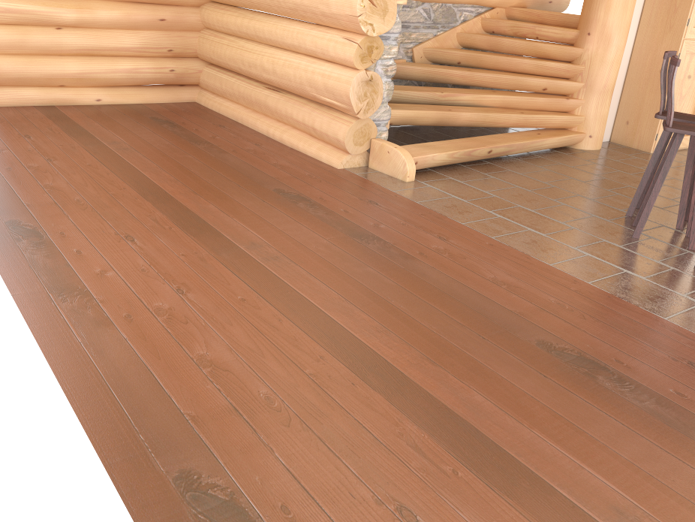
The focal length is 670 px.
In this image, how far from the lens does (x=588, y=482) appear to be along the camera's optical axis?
8.09 feet

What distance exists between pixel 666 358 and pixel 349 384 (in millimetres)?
1682

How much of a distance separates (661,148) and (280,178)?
10.2 feet

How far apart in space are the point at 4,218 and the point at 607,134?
22.8 feet

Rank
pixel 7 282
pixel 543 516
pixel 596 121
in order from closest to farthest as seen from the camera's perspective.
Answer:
pixel 543 516 → pixel 7 282 → pixel 596 121

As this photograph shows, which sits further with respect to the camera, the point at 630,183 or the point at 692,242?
the point at 630,183

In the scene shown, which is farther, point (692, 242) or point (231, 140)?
point (231, 140)

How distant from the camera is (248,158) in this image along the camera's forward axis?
6.07 meters

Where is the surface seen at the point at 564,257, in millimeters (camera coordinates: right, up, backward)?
(1479, 21, -4535)

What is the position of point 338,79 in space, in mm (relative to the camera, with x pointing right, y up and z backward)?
(-75, 1586, -5818)

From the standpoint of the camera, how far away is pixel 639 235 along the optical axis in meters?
5.03

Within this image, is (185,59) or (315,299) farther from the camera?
(185,59)

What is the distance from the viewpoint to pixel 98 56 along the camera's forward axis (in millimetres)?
7454

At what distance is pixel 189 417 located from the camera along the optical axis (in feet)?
8.53

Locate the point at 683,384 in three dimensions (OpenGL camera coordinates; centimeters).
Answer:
(160, -59, -317)

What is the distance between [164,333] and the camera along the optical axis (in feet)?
10.4

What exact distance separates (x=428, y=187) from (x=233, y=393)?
3441 mm

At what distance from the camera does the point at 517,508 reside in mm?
2310

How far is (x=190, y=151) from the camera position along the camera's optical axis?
6118 mm

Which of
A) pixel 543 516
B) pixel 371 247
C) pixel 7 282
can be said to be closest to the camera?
pixel 543 516

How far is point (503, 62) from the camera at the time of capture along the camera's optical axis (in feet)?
25.1

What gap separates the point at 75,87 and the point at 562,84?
5498 millimetres

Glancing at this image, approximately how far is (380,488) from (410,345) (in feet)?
3.36
